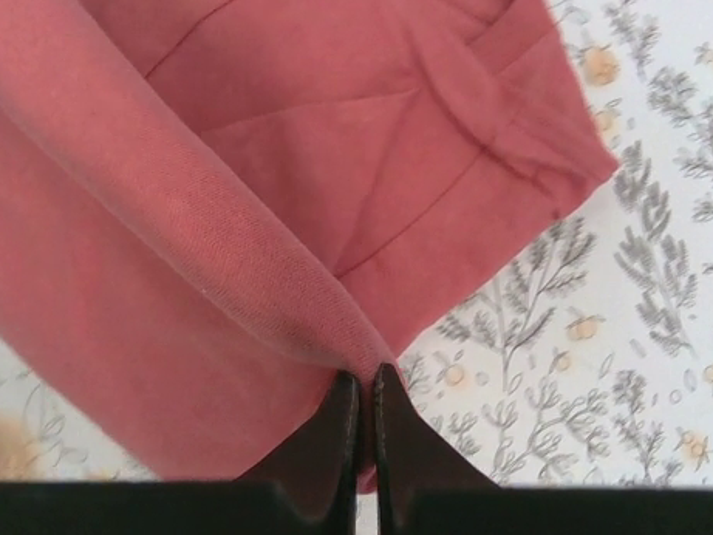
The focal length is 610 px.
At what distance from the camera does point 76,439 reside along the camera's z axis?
0.27 m

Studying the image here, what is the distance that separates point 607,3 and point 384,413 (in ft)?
0.87

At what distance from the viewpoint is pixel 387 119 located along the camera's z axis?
0.902ft

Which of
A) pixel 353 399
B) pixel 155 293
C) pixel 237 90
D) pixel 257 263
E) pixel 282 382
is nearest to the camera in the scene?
pixel 353 399

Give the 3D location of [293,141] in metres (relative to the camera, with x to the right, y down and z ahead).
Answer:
(-0.027, -0.054, 0.268)

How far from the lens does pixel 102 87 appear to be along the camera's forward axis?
0.16 meters

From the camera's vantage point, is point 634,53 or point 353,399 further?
point 634,53

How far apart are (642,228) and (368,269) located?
13.9 cm

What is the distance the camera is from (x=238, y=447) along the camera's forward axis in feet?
0.65

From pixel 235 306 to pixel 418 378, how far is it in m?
0.16

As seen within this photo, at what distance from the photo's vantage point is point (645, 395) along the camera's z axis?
0.30 meters

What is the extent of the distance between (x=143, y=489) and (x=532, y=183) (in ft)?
0.87

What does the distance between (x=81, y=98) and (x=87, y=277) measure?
0.08 metres

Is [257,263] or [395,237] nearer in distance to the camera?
[257,263]

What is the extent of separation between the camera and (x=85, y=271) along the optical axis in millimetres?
212

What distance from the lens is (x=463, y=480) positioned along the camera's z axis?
0.08m

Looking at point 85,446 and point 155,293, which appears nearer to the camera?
point 155,293

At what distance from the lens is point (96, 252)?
0.21m

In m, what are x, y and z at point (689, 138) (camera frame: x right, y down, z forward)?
(0.164, -0.064, 0.297)

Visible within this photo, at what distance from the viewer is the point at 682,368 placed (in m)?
0.30

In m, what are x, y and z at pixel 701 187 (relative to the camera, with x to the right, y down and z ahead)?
(0.172, -0.040, 0.298)

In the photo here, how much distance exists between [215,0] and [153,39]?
31mm

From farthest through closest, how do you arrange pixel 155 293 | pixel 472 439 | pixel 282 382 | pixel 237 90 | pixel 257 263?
pixel 472 439 → pixel 237 90 → pixel 155 293 → pixel 282 382 → pixel 257 263
